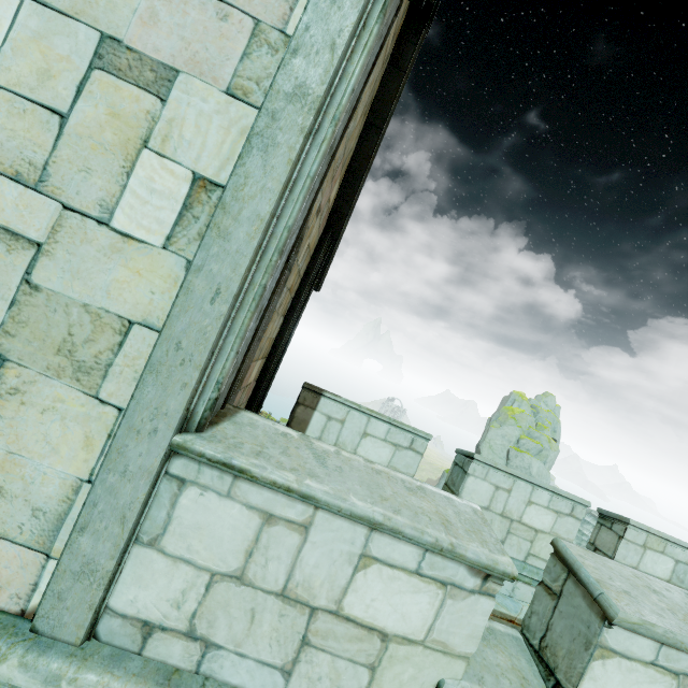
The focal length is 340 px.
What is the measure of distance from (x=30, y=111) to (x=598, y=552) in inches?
359

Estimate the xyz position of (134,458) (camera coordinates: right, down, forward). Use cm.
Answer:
(-113, 62, 186)

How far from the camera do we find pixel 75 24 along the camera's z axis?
1.85 meters

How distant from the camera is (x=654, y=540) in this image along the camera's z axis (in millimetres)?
5945

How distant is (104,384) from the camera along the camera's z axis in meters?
1.90

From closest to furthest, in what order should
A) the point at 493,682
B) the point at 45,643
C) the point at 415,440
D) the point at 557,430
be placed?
the point at 45,643 → the point at 493,682 → the point at 415,440 → the point at 557,430

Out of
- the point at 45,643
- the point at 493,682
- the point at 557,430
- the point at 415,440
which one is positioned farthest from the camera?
the point at 557,430

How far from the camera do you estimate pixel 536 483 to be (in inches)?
226

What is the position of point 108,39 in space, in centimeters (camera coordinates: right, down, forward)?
(-128, -165, 186)

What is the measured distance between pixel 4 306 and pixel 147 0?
1833mm

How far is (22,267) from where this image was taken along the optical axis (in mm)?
1846

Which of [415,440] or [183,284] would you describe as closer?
[183,284]

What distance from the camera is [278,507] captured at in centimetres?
199

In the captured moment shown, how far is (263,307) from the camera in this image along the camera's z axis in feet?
7.68

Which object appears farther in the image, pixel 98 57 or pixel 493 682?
pixel 493 682

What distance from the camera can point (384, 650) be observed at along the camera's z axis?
6.75 feet

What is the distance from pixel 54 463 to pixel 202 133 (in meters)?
1.99

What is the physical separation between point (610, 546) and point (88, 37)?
9028 millimetres

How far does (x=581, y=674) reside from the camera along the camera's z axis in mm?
2199

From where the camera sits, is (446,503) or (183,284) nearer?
(183,284)

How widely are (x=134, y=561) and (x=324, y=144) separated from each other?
2.62 metres

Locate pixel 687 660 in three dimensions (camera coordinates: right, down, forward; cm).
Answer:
(222, 204, 222)

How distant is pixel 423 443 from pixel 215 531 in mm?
4151
